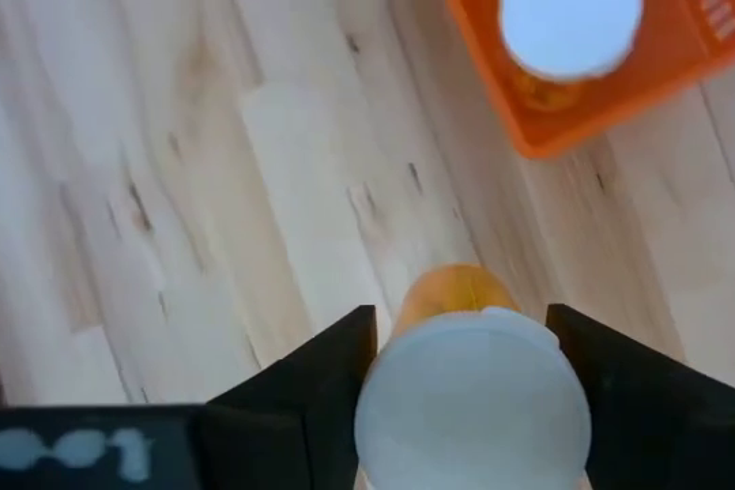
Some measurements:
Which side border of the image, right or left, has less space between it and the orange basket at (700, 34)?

right

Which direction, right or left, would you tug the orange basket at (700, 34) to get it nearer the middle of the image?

left

